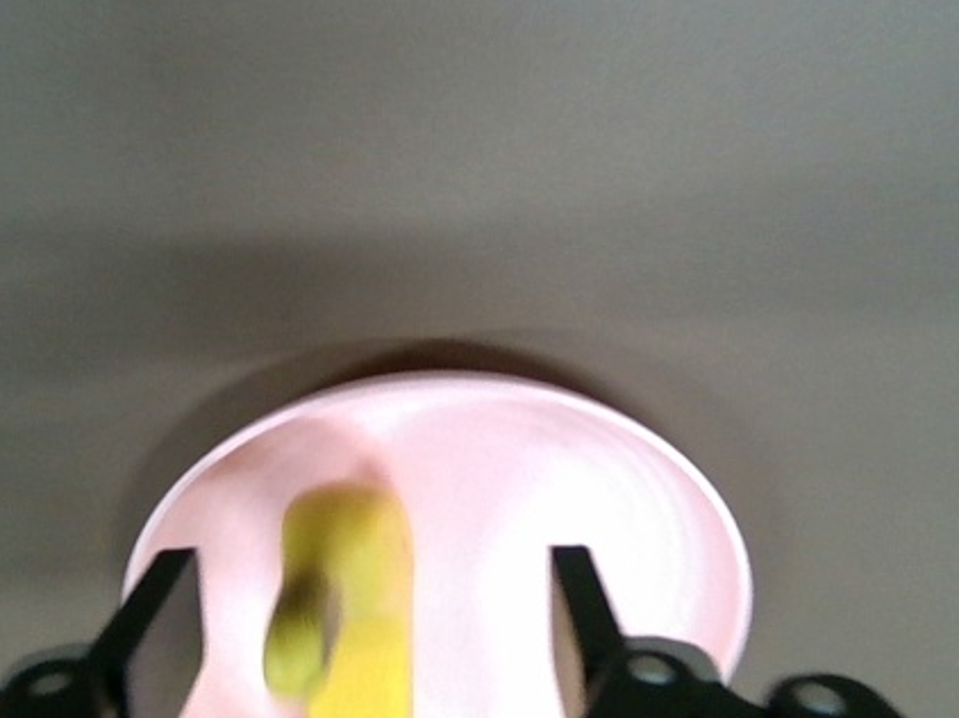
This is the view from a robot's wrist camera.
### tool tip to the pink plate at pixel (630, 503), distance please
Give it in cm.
About 12.4 cm.

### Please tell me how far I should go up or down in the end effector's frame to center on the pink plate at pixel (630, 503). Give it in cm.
Down: 2.3 cm.

